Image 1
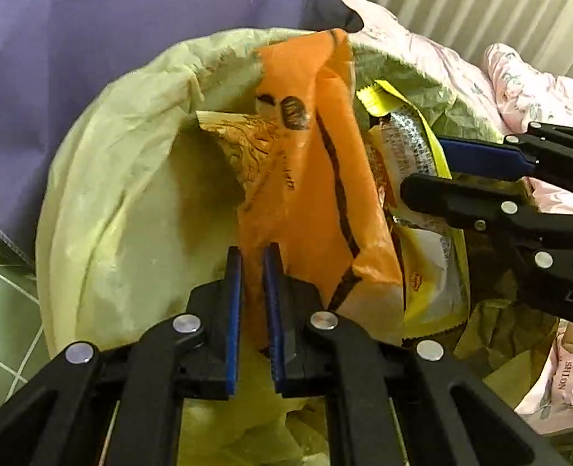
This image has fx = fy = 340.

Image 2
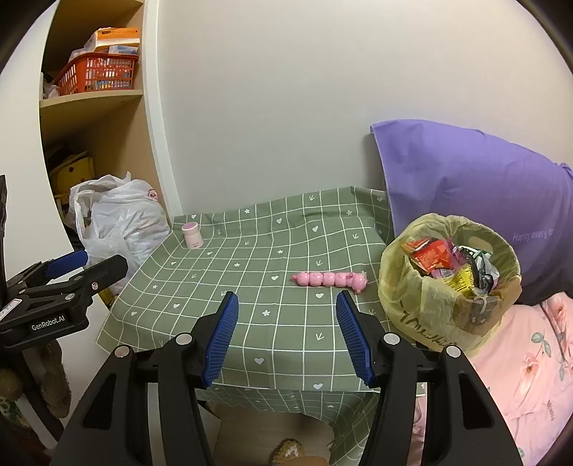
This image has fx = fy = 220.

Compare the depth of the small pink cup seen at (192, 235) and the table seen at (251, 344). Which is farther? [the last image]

The small pink cup.

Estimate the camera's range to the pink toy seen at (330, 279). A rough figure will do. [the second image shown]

43 centimeters.

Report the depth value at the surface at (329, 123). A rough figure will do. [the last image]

51 centimeters.

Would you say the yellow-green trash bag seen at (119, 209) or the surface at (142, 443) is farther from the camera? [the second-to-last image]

The yellow-green trash bag seen at (119, 209).

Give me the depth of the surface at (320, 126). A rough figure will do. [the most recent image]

51 centimeters.

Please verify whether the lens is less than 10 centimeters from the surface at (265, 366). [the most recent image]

No.

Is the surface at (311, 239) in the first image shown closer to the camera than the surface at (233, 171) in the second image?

Yes.

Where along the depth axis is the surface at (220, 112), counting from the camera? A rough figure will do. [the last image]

51 centimeters.

